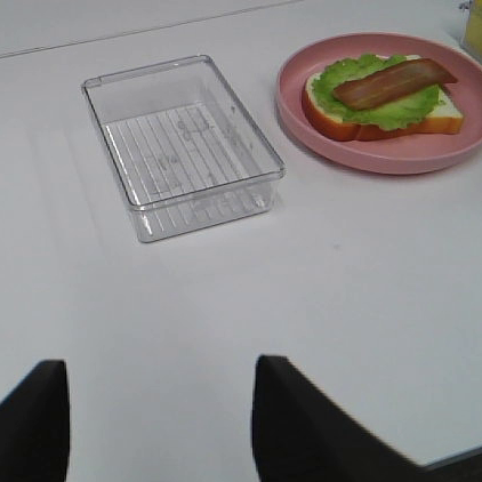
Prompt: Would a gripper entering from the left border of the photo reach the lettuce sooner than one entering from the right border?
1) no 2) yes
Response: 1

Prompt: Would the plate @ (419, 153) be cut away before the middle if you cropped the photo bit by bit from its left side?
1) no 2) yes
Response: 1

